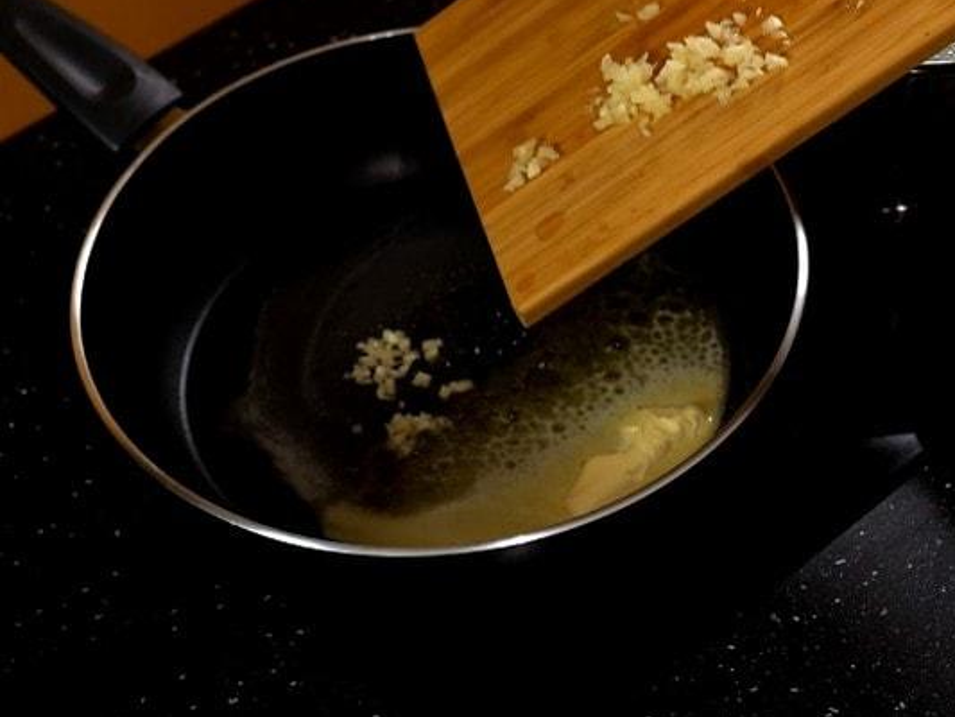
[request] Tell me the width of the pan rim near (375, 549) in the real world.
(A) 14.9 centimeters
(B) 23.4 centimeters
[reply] B
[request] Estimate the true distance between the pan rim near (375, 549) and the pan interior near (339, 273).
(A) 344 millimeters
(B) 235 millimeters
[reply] B
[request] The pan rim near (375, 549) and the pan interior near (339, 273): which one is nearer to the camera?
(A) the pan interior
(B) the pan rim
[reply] B
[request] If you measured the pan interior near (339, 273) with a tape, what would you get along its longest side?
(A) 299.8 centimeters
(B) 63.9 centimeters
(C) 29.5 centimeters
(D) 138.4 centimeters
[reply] C
